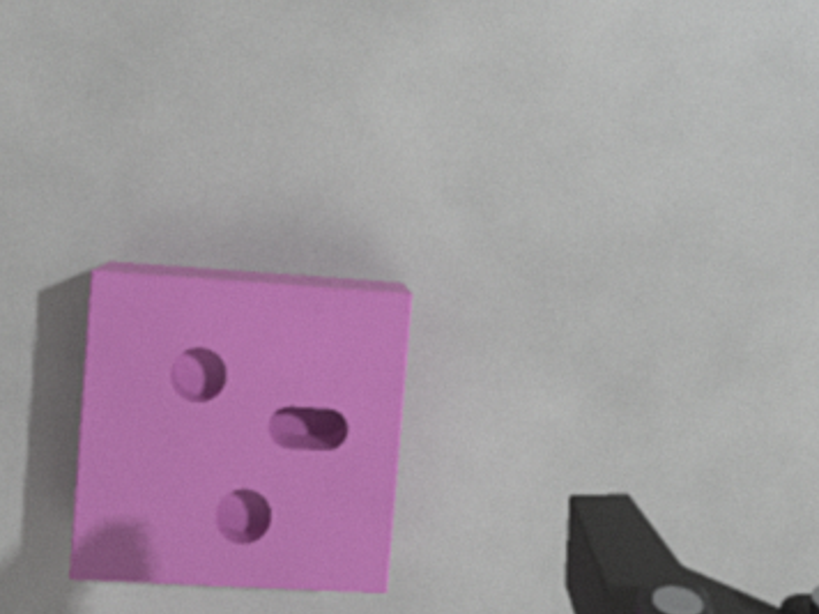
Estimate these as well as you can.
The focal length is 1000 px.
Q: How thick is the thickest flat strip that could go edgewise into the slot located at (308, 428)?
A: Roughly 0.9 centimetres
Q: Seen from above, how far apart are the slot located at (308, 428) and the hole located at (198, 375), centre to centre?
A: Roughly 2.5 centimetres
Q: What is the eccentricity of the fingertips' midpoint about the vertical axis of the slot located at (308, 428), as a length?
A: Roughly 1.1 centimetres
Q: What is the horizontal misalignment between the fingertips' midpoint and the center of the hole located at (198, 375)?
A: Roughly 1.8 centimetres
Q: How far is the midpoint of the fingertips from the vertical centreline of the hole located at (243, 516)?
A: Roughly 2.9 centimetres
